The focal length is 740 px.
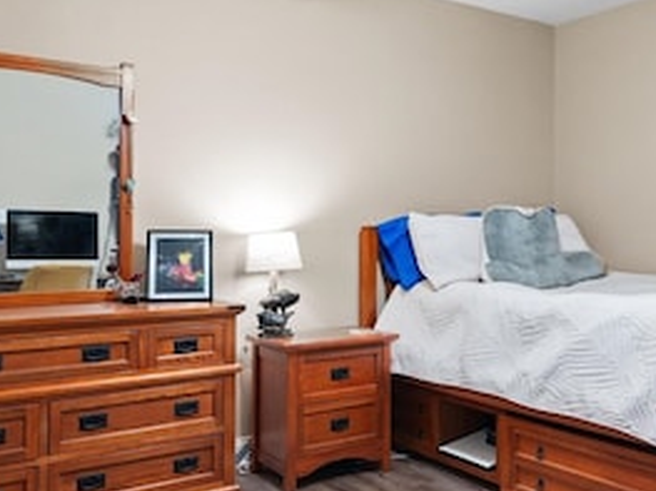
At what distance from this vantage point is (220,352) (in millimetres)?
3066

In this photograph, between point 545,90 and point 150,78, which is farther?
point 545,90

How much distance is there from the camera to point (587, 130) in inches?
181

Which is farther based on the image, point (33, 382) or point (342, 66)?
point (342, 66)

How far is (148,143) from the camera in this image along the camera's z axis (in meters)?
3.48

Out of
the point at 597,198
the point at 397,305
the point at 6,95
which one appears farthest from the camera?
the point at 597,198

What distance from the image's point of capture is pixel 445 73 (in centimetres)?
435

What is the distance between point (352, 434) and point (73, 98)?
6.26ft

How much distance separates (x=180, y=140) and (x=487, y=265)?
5.16 feet

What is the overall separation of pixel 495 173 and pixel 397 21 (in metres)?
1.11

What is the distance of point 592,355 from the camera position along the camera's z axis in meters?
2.60

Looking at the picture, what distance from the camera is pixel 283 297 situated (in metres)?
3.50

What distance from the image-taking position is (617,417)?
2457 mm

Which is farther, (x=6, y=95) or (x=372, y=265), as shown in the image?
(x=372, y=265)

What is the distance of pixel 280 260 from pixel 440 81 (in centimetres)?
157

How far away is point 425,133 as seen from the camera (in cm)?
428

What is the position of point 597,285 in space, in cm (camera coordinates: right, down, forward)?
(140, 21, 370)

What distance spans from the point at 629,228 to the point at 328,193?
186cm

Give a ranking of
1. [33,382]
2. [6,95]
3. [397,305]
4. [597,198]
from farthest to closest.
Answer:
1. [597,198]
2. [397,305]
3. [6,95]
4. [33,382]

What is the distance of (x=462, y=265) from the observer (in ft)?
12.1

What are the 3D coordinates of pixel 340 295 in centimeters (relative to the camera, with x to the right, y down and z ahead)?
(9, 27, 399)

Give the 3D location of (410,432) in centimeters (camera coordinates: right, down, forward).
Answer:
(43, 94, 373)

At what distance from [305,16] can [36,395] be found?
2252 mm
